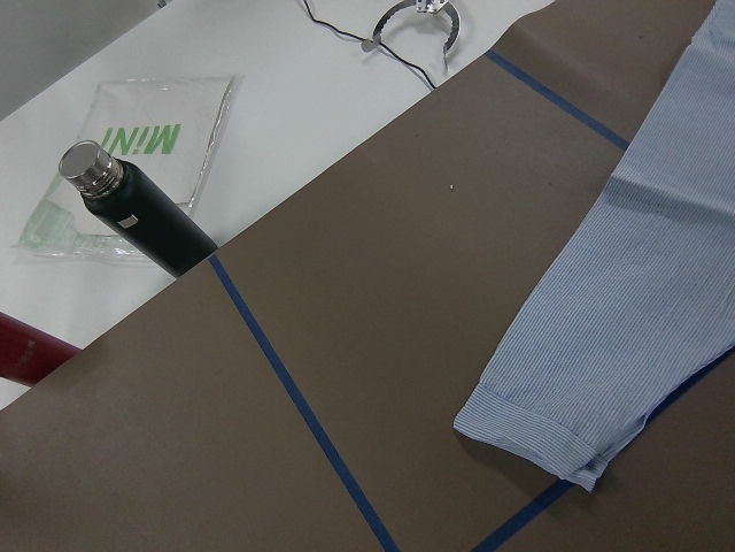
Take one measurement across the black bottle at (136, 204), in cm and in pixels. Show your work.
Real span ≈ 6.7 cm
Edge pixels: (113, 229), (155, 185)
Span in the image = √((155 - 113)² + (229 - 185)²) = 61 px
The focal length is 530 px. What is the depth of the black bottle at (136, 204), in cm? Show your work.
Depth = focal length · real span / span in the image = 530 · 6.7 / 61 = 58.2 cm
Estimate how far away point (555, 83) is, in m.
0.584
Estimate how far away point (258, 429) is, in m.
0.497
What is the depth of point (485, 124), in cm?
58.5
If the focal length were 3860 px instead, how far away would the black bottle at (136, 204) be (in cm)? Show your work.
Depth = focal length · real span / span in the image = 3860 · 6.7 / 61 = 424.0 cm
